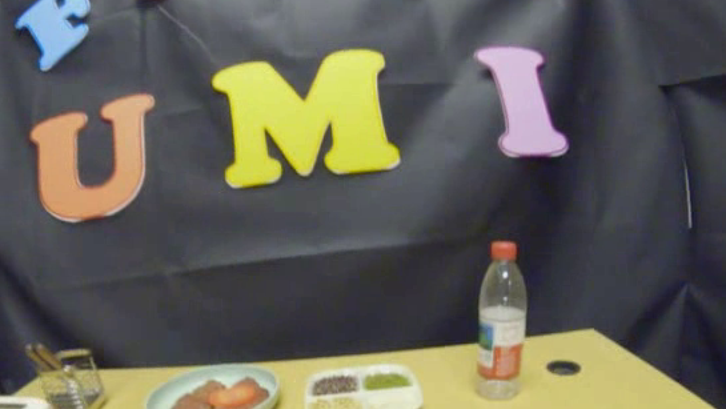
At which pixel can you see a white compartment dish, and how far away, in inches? (363, 395), 21 in
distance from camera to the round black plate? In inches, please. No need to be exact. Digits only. not visible
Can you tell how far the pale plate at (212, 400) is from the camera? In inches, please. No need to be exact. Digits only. 21
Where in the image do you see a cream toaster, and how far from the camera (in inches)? not in view
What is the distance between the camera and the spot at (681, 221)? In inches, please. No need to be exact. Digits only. 33
